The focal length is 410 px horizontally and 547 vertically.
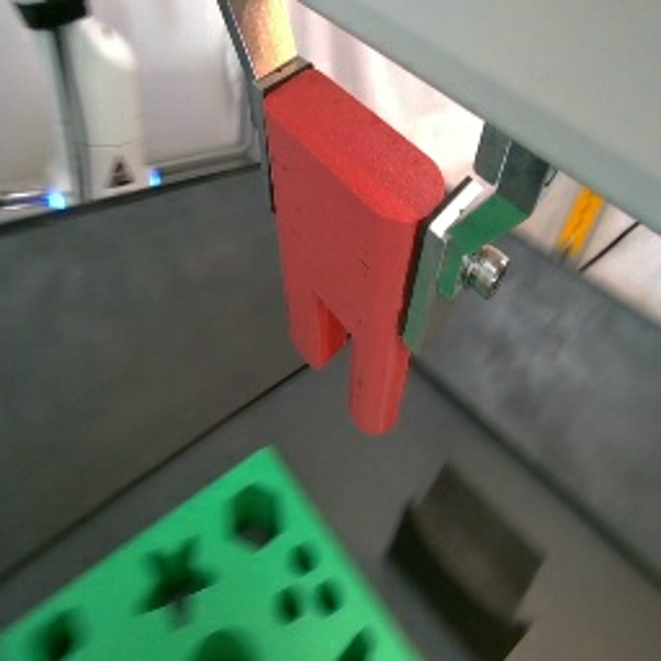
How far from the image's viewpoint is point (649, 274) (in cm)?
57.6

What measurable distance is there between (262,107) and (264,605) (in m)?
0.285

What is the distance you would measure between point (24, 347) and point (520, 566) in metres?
0.503

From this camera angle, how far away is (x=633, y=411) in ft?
1.621

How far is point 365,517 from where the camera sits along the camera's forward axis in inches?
17.28

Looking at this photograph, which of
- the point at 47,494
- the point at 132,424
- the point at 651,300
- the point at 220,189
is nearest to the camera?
the point at 47,494

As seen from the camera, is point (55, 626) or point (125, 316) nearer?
point (55, 626)

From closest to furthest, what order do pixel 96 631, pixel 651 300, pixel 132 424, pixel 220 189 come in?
1. pixel 96 631
2. pixel 132 424
3. pixel 220 189
4. pixel 651 300

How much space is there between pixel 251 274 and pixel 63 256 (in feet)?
0.675

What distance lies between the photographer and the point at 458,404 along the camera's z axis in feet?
1.894

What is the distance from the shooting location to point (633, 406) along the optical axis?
495 mm

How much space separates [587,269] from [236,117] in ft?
2.817

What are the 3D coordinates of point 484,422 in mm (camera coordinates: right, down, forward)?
(222, 92, 555)

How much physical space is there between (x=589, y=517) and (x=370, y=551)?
0.285m

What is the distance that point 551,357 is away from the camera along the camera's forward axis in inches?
21.30

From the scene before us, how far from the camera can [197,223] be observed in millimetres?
475

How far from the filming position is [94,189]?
55.7 cm

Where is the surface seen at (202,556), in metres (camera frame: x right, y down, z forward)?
(-0.099, 0.138, 0.332)

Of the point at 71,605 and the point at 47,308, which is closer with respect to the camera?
the point at 71,605

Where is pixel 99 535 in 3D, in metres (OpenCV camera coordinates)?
(-0.209, 0.142, 0.375)

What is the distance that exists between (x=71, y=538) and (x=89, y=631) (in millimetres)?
109

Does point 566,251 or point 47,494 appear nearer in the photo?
point 47,494

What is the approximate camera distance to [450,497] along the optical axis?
0.451 meters
